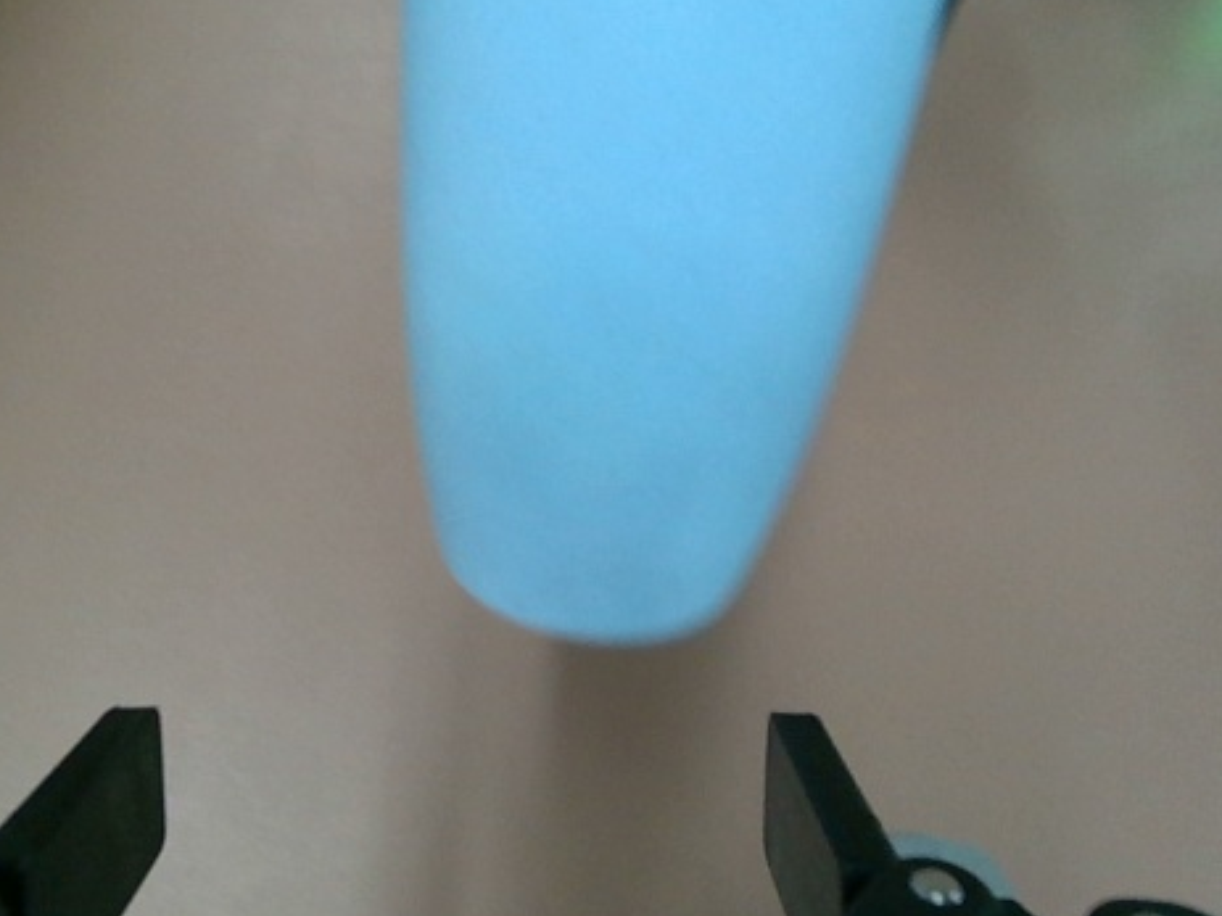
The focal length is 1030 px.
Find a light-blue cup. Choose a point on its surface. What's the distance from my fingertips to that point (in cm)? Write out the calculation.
Where the fingertips would meet: at (469, 730), depth: about 16.4 cm
Light-blue cup: at (663, 88), depth: about 16.2 cm
Ahead = object depth - fingertip depth = 16.2 - 16.4 = -0.2 cm
Right of the fingertips: about 3.1 cm
Down from the fingertips: about -10.3 cm
Distance = sqrt(ahead^2 + right^2 + down^2) = sqrt((-0.2)^2 + 3.1^2 + (-10.3)^2) = 10.8 cm
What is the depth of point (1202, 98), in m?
0.67
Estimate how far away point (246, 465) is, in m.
0.47
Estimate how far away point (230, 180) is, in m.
0.54
